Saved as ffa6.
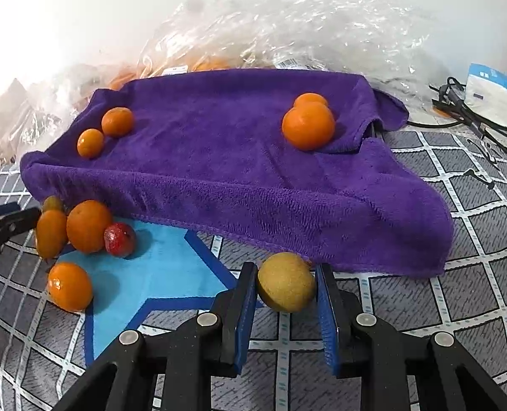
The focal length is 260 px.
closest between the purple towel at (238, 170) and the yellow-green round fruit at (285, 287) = yellow-green round fruit
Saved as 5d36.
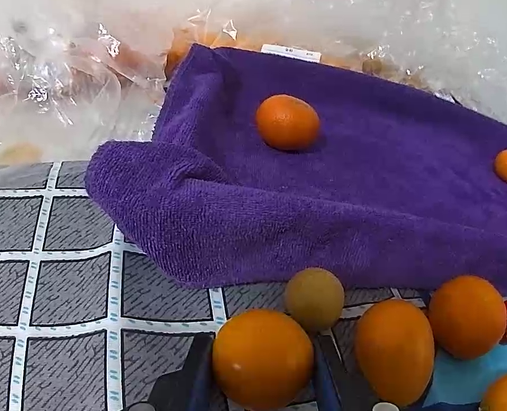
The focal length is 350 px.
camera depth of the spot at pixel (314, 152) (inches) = 9.2
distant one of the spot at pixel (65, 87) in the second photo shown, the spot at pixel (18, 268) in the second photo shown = spot at pixel (65, 87) in the second photo shown
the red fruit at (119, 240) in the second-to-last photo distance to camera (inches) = 5.9
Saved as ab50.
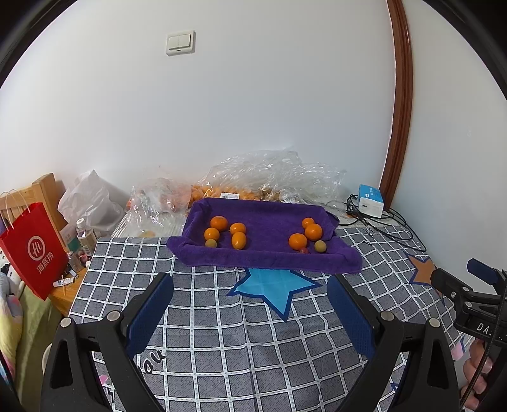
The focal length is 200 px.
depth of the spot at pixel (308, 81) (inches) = 19.1
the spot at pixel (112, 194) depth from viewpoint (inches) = 24.7
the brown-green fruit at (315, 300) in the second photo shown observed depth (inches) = 5.0
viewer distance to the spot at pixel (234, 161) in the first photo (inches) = 8.2
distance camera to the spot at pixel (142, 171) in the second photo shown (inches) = 5.1
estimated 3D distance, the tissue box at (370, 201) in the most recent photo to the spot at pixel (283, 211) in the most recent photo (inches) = 12.0
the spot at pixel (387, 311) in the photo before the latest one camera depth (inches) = 4.7
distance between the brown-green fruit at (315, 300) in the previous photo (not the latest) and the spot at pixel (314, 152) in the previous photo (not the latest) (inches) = 5.1
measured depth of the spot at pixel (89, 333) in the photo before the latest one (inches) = 4.6
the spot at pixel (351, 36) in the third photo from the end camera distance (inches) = 11.2
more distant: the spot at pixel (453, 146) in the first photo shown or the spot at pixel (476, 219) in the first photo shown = spot at pixel (453, 146) in the first photo shown
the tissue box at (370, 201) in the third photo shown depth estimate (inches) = 21.5
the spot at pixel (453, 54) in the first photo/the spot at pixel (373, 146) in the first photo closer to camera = spot at pixel (373, 146) in the first photo
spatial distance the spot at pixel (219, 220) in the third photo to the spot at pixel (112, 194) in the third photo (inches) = 20.3
